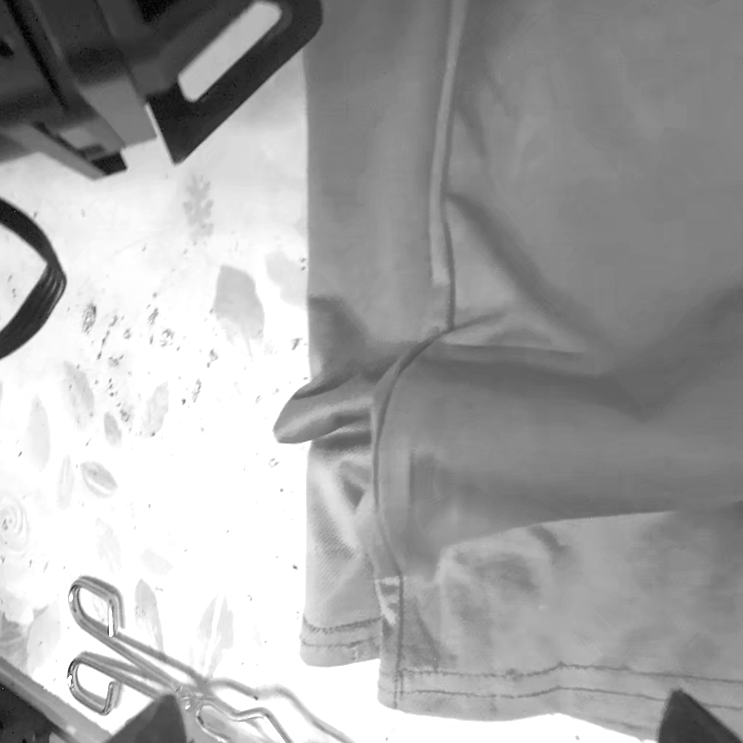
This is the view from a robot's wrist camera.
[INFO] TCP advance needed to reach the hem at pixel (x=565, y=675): 6.3 cm.
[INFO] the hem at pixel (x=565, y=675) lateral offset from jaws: 5.3 cm to the right.
